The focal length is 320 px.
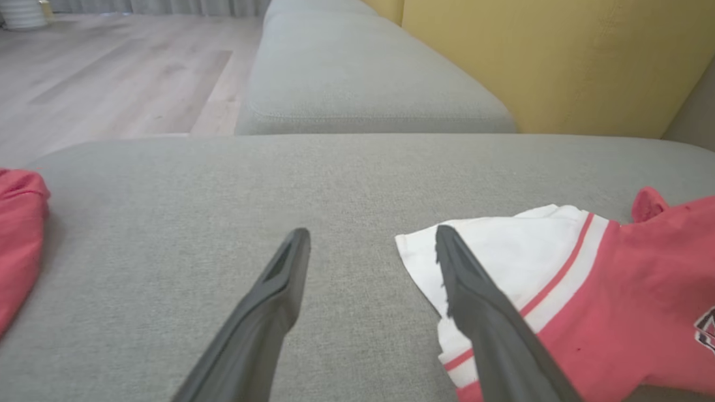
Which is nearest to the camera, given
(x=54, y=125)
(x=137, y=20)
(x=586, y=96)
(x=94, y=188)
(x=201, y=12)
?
(x=94, y=188)

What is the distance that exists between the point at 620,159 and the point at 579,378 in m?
0.398

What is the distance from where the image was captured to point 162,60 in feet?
6.206

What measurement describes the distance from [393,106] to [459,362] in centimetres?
51.8

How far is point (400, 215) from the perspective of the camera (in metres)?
0.279

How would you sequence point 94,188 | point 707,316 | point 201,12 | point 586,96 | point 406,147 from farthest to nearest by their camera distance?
point 201,12 > point 586,96 > point 406,147 > point 94,188 > point 707,316

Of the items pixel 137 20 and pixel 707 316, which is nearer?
pixel 707 316

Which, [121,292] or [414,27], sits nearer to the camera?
[121,292]

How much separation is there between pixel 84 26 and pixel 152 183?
326.0cm

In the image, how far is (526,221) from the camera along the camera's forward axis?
212mm

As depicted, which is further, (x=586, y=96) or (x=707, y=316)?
(x=586, y=96)

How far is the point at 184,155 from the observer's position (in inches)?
14.31

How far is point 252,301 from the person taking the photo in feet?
0.250

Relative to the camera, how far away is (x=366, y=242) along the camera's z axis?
25.2 centimetres

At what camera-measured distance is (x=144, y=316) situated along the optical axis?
7.75 inches

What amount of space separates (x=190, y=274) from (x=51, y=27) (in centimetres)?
347.1

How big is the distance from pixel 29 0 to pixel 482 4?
327.0cm

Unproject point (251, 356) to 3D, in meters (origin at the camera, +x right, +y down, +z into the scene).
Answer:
(-0.022, 0.032, 0.066)

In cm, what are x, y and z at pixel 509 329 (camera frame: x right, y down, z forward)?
(3.1, 2.6, 6.3)

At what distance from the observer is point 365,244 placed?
9.86 inches

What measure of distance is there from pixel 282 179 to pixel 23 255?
194 mm

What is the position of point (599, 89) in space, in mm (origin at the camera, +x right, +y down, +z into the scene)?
(449, -208, 564)

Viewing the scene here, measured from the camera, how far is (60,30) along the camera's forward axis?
7.835ft
